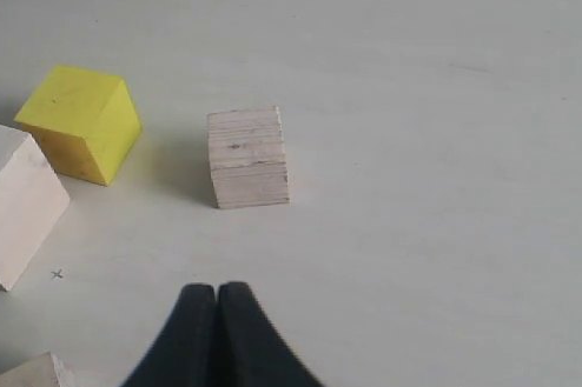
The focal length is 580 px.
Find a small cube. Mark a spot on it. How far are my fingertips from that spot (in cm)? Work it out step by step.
Where the fingertips would meet: pixel (216, 327), depth ≈ 12.0 cm
Small cube: pixel (246, 146), depth ≈ 38.3 cm
Forward = object depth − fingertip depth = 38.3 − 12.0 = 26.3 cm
Right of the fingertips ≈ 2.4 cm
Down from the fingertips ≈ -4.6 cm
Straight-line distance = √(forward² + right² + down²) = √(26.3² + 2.4² + (-4.6)²) = 26.8 cm
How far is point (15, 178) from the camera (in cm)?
37.4
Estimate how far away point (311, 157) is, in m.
0.429
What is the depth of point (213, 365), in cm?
9.7
